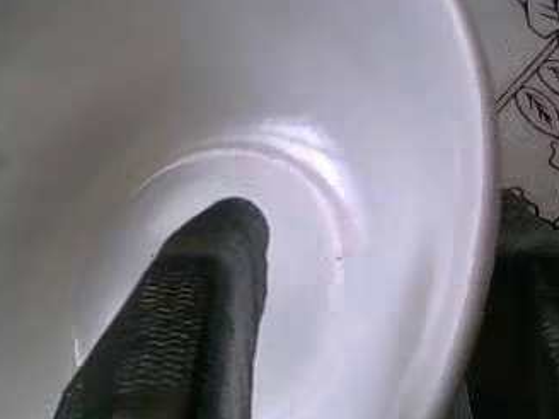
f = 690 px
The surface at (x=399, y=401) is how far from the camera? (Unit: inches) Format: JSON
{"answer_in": 2.6}

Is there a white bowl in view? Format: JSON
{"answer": true}

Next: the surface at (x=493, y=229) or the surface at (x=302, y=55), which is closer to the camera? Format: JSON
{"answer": "surface at (x=493, y=229)"}

